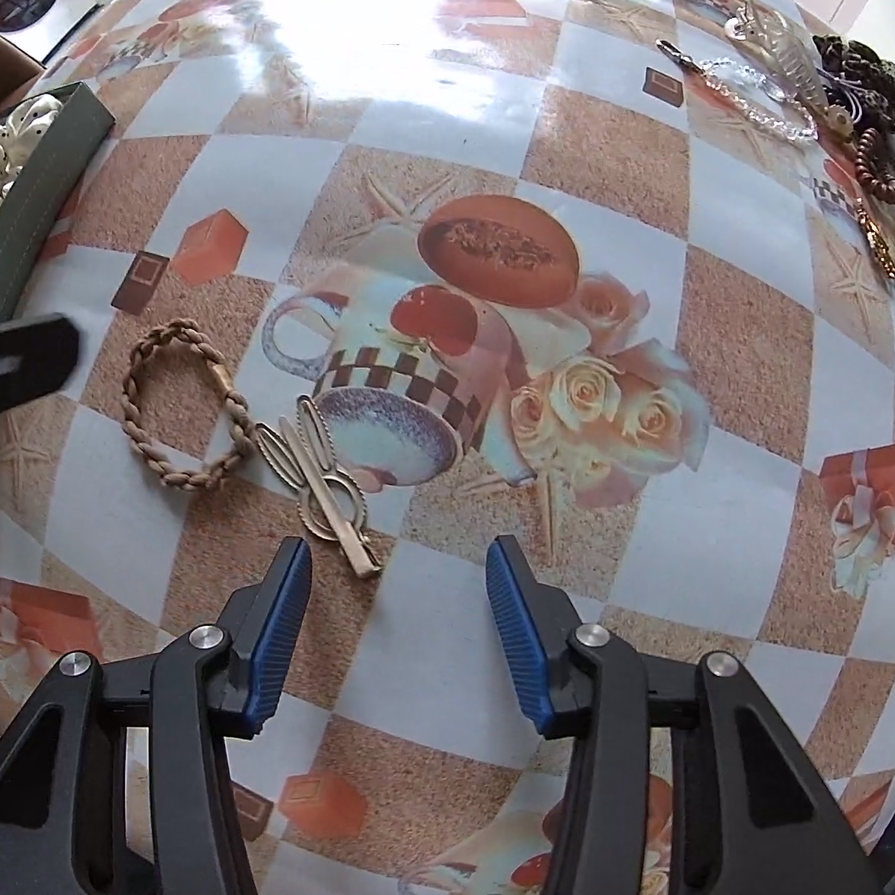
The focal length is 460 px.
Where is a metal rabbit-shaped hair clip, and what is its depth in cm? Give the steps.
Location: (298, 451)
Edge pixels: (298, 506), (352, 477)
Size in the image = √((352 - 298)² + (506 - 477)²) = 61 px
Physical size ≈ 1.9 cm
Distance = focal length · physical size / size in the image = 460 · 1.9 / 61 = 14.3 cm
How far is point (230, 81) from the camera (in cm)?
16.5
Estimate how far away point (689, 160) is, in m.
0.136
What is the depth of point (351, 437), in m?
0.135
